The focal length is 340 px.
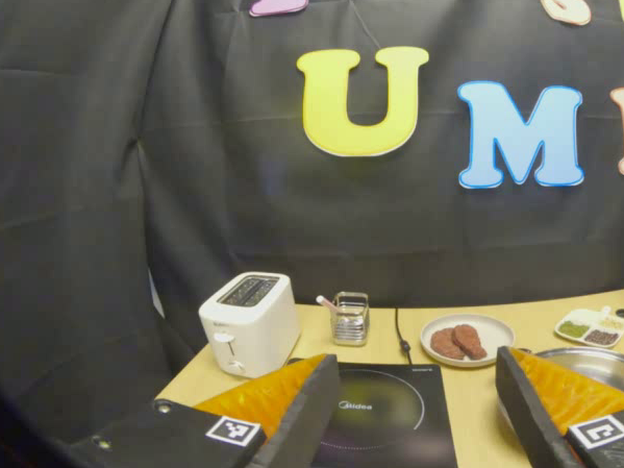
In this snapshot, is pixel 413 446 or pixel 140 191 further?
pixel 140 191

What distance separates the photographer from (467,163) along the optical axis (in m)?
0.79

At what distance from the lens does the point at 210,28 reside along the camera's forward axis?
846mm

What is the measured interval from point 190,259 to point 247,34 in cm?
78.4

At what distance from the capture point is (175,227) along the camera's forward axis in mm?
1004

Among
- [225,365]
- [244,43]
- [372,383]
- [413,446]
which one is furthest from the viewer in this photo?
[244,43]

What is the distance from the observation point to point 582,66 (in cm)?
59.7

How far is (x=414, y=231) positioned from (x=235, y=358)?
587 mm

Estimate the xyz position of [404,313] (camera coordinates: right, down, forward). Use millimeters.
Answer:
(243, 253, 875)

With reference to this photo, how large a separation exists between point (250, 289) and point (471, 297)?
2.050 ft

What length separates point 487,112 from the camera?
28.84 inches

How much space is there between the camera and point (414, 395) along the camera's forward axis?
48.4 cm

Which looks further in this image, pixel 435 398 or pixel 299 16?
pixel 299 16

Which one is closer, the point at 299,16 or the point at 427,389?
the point at 427,389

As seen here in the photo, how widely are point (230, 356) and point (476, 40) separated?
1.06 metres

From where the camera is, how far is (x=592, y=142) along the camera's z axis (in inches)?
25.86

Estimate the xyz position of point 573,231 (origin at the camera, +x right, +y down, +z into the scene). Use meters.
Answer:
(0.746, 0.016, 0.749)

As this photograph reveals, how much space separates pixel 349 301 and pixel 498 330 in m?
0.37

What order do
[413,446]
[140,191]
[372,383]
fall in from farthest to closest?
[140,191], [372,383], [413,446]

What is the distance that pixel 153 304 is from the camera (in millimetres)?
991

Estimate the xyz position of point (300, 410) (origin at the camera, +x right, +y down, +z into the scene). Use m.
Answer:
(-0.010, 0.075, 0.110)

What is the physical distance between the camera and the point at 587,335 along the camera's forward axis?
0.56 m

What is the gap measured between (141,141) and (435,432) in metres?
1.14
